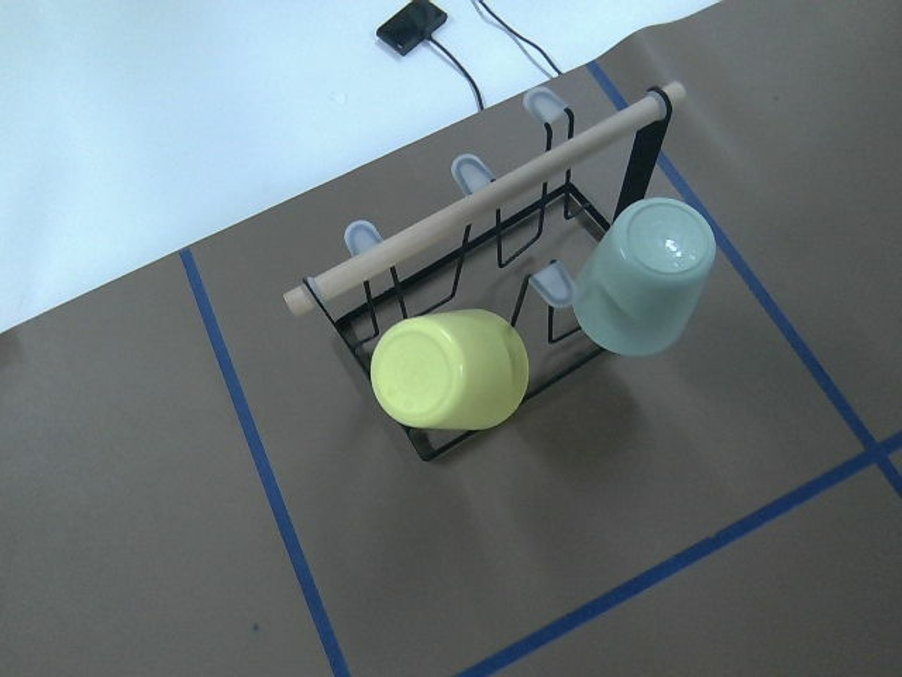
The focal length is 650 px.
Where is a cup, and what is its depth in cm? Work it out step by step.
Position in the image: (446, 370)
Opposite edges: (371, 369), (527, 369)
Size in the image = 527 − 371 = 156 px
Physical size ≈ 9.0 cm
Depth = focal length × physical size / size in the image = 650 × 9.0 / 156 = 37.5 cm
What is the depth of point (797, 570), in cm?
44.4
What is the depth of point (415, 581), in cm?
46.1
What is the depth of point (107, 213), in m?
0.71
